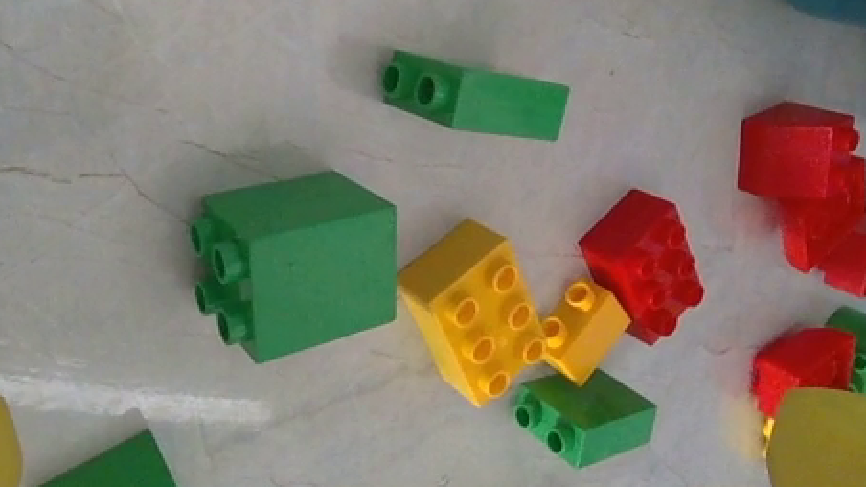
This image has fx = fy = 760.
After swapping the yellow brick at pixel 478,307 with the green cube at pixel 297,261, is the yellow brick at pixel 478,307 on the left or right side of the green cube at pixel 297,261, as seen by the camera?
left
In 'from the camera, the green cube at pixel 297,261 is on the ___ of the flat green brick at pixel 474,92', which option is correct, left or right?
left
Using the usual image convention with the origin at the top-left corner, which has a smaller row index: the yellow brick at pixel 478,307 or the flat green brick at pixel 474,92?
the flat green brick
